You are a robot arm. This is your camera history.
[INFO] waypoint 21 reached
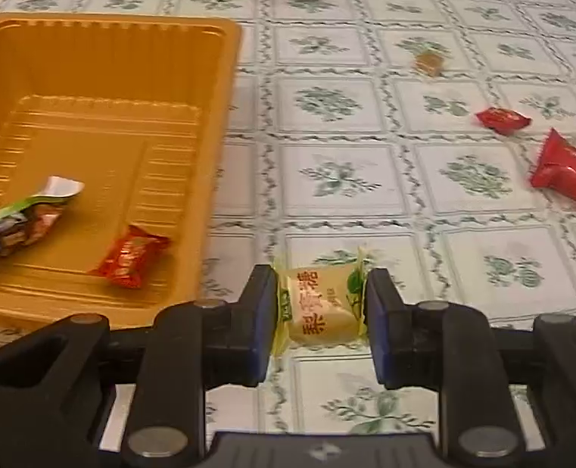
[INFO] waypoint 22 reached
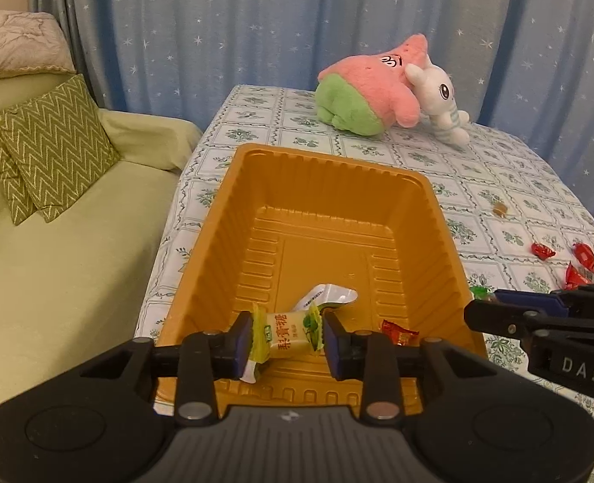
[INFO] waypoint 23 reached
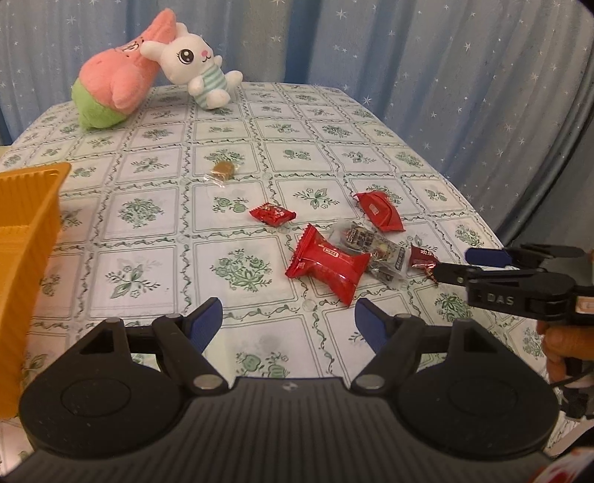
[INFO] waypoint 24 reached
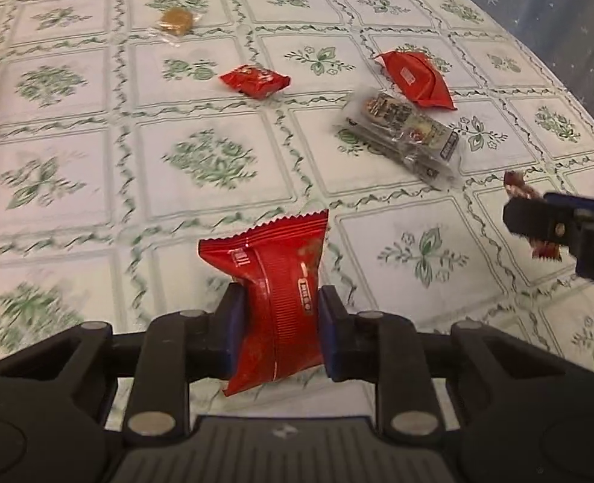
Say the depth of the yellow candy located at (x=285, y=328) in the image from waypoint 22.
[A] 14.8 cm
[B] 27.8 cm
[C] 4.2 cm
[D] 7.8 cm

A

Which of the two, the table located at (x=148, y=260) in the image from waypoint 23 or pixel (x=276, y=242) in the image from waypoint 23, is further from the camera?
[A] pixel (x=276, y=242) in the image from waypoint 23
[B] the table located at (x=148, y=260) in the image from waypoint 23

A

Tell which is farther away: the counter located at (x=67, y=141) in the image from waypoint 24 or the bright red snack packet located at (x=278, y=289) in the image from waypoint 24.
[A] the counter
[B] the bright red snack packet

A

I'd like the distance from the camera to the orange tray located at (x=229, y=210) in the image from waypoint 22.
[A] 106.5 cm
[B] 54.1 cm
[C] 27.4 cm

C

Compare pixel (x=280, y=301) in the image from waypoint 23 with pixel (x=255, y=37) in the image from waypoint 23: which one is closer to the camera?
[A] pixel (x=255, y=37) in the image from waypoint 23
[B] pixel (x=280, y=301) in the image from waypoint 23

B

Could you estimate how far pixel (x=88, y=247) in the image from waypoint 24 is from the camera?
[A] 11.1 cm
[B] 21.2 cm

B

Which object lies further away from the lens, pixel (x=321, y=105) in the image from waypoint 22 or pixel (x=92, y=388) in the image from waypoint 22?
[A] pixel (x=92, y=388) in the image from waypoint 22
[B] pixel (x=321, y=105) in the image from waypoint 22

B

